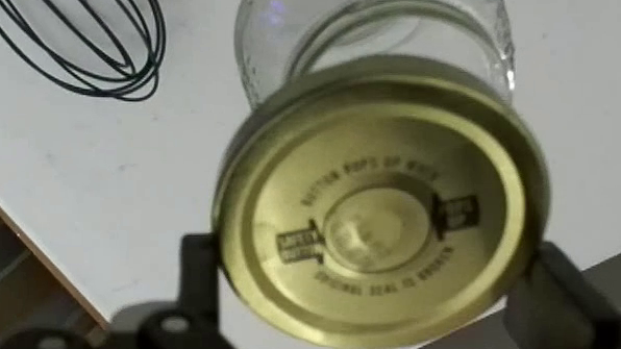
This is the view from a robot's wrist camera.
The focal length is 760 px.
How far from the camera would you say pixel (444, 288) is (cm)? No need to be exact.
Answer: ~16 centimeters
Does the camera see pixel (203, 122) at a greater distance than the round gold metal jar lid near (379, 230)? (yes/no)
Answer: Yes
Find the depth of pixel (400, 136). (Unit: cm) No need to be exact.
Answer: ~15 centimeters
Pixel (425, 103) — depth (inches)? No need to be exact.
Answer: ~6 inches
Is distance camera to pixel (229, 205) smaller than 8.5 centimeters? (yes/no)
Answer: No
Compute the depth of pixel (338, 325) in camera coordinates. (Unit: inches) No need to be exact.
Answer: ~6 inches
